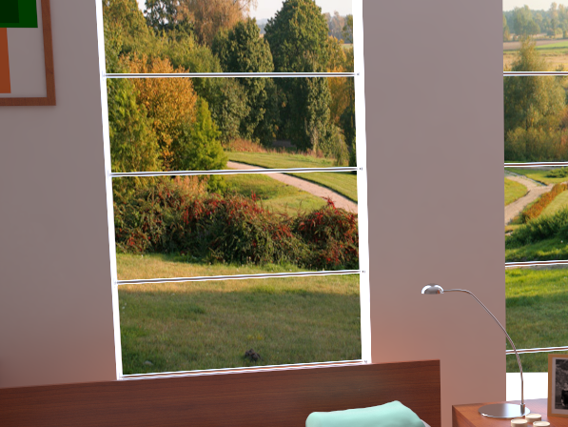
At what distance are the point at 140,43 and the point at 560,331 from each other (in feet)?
9.82

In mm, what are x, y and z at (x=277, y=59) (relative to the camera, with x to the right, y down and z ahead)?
(-35, -898, 5033)

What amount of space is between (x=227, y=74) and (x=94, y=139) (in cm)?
51

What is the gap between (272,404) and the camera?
273 centimetres

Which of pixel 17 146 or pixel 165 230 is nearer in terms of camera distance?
pixel 17 146

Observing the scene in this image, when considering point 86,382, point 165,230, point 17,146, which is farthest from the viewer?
point 165,230

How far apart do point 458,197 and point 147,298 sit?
2470 mm

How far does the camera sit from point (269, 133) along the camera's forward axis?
504 cm

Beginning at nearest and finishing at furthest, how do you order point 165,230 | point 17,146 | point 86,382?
point 86,382, point 17,146, point 165,230

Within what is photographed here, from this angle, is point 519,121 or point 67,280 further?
point 519,121

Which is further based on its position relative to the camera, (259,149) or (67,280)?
(259,149)

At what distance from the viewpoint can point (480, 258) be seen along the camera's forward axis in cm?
304

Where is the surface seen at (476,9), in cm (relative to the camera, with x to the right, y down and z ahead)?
(68, -73, 300)

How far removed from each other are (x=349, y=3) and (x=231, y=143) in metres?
1.08

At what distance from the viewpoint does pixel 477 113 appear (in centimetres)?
302

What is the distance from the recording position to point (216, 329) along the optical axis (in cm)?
504

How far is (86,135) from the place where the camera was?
2.90 meters

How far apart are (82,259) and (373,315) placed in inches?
40.3

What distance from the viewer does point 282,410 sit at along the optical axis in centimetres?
273

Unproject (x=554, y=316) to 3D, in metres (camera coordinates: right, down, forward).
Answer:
(1.64, 0.62, 4.99)

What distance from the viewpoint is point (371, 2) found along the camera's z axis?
9.74 feet

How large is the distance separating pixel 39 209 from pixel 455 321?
1.50 meters

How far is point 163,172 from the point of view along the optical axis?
301 centimetres
